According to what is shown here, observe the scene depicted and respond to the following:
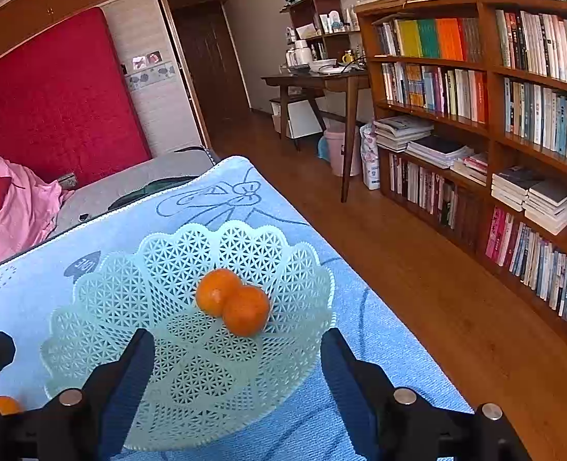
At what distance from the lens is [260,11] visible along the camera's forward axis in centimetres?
320.3

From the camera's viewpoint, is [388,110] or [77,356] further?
[388,110]

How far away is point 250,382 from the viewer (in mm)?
201

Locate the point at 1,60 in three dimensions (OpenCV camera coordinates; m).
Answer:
(-2.706, -1.843, 1.889)

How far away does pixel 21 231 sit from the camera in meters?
1.231

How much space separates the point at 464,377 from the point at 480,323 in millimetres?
250

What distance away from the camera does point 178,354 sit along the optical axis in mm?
226

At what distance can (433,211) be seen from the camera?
1575 millimetres

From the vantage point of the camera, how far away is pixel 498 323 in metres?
0.971

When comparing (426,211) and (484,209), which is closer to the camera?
(484,209)

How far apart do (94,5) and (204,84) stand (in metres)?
2.719

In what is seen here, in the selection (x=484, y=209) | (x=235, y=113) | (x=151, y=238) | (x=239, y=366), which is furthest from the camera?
(x=235, y=113)

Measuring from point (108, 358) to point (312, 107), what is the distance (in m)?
2.874

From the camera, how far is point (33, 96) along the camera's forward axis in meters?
2.172

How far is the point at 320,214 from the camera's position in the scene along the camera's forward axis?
6.032ft

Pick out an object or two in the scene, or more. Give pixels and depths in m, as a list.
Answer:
- mint lattice basket (115, 307): 0.249 m
- wooden floor (470, 329): 0.987 m

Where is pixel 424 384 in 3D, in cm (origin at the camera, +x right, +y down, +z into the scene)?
(10.0, 10.1, 18.3)

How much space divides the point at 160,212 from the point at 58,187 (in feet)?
6.569
